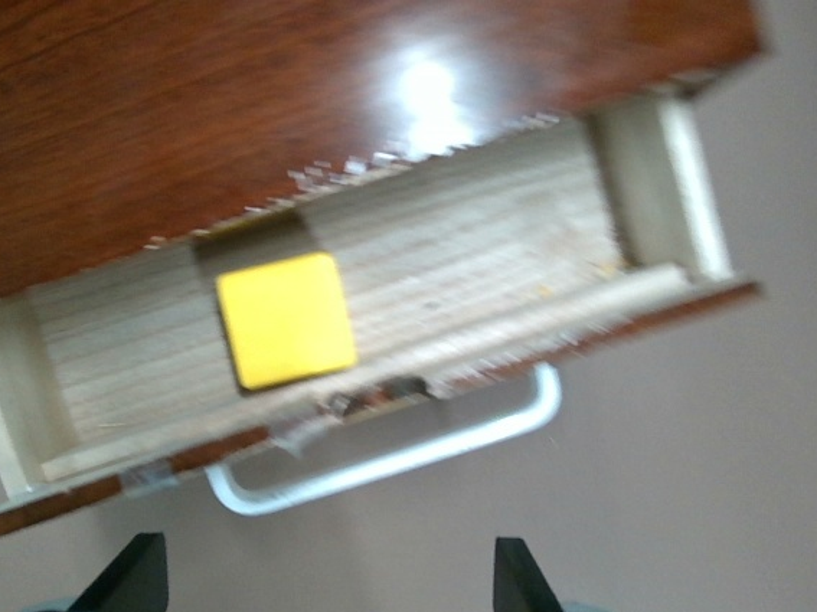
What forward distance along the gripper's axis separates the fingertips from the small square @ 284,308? Approximately 0.08 m
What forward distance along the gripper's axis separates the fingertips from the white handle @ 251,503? Approximately 0.09 m
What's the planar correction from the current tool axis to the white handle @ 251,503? Left 0.04 m / down 0.02 m
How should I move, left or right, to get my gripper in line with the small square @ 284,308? Left
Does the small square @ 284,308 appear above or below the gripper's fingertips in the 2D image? Above
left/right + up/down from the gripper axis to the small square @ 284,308 Left 0.03 m / up 0.07 m
